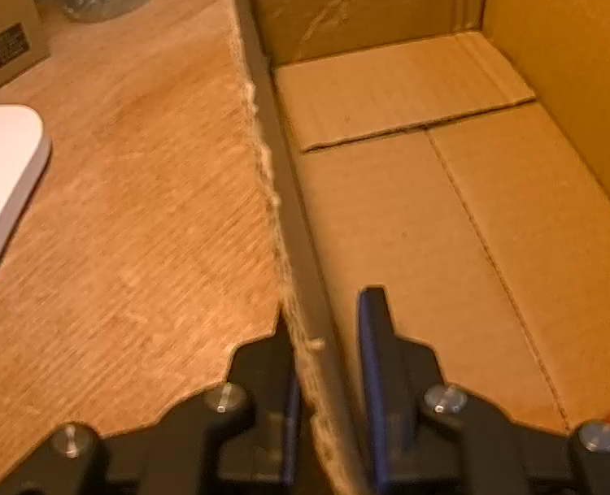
the spot at pixel (x=490, y=471) distance from viewpoint (inches): 2.5
direct distance the spot at pixel (x=547, y=279)–the spot at pixel (x=423, y=70) (inches): 4.2
depth of the spot at pixel (x=307, y=28) (inches): 7.8
closest to lens, the spot at pixel (x=6, y=94) or the spot at pixel (x=30, y=327): spot at pixel (x=30, y=327)
proximity winner the spot at pixel (x=547, y=279) vs the spot at pixel (x=423, y=70): spot at pixel (x=547, y=279)
the spot at pixel (x=353, y=154) distance to camera (inches): 7.0
real distance the spot at pixel (x=6, y=94) to the spot at pixel (x=490, y=471) (inches): 10.4
